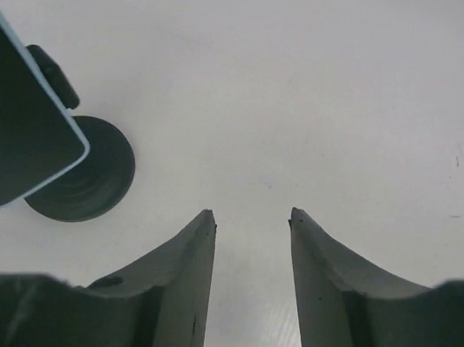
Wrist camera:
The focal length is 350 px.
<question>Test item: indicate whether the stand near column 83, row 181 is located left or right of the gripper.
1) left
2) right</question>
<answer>1) left</answer>
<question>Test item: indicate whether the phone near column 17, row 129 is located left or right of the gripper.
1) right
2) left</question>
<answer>2) left</answer>
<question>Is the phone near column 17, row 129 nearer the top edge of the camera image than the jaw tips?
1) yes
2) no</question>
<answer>1) yes</answer>
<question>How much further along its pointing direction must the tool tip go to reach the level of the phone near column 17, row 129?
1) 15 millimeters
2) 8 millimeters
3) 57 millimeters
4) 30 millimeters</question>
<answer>3) 57 millimeters</answer>
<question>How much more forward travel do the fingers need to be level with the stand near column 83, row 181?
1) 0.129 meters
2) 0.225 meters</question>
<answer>1) 0.129 meters</answer>
